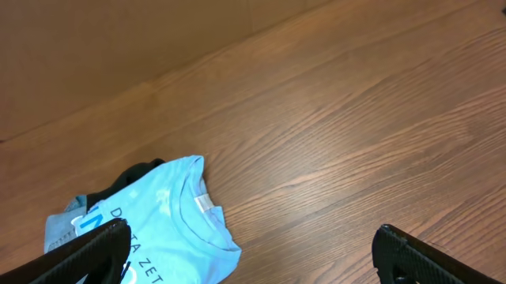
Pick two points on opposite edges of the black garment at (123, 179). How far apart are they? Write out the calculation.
Physical size ≈ 15.4 cm
Edge pixels: (86, 203), (157, 158)
Size in the image = sqrt((157 - 86)^2 + (203 - 158)^2) = 84 px
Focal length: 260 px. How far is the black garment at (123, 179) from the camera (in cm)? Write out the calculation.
Distance = focal length * physical size / size in the image = 260 * 15.4 / 84 = 47.7 cm
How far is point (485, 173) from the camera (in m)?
0.476
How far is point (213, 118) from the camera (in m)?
0.580
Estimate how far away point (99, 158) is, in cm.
58.0
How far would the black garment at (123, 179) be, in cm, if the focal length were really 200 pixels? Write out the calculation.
Distance = focal length * physical size / size in the image = 200 * 15.4 / 84 = 36.7 cm
